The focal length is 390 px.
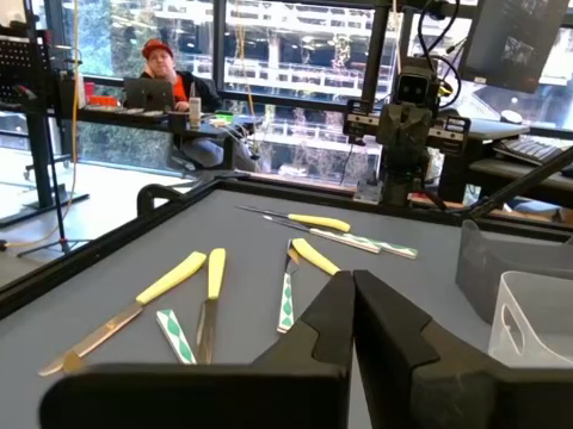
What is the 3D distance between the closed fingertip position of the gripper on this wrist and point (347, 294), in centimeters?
2.2

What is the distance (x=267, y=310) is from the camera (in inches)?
16.34

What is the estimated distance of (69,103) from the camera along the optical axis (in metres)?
2.17

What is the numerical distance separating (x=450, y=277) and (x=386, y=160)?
279 millimetres

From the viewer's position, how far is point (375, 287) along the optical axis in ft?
0.30

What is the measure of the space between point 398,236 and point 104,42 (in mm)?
3811

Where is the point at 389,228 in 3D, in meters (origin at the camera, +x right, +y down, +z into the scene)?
(0.189, 0.025, 0.690)

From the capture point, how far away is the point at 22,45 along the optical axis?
2037 mm

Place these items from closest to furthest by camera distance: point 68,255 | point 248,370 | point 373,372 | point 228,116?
point 248,370, point 373,372, point 68,255, point 228,116

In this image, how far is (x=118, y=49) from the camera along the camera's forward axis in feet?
11.80

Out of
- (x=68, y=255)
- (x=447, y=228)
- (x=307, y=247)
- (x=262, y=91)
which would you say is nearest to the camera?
(x=68, y=255)

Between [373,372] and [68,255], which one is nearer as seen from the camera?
[373,372]

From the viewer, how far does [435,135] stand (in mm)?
575

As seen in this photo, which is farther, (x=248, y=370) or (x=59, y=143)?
(x=59, y=143)

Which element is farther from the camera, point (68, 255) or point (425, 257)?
point (425, 257)

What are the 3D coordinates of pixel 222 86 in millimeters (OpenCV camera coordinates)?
(-563, -1150, 3519)

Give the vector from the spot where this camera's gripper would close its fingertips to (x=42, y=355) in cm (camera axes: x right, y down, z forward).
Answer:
(-21.7, 9.6, 21.9)

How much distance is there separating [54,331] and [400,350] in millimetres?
379

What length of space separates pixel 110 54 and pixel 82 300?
3.83 m

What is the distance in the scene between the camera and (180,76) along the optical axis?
2.56m

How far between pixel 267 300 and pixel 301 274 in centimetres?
7.9

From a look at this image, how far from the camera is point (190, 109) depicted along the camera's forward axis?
2190mm

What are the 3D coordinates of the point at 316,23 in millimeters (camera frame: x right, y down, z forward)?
(261, -1605, 3228)

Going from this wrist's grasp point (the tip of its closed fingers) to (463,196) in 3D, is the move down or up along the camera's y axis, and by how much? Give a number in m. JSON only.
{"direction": "up", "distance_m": 0.072}

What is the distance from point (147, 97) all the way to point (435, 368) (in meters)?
2.57

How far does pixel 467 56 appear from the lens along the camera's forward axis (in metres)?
1.00

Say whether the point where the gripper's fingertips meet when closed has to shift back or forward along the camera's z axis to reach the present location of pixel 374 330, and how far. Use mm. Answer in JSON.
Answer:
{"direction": "back", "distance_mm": 30}
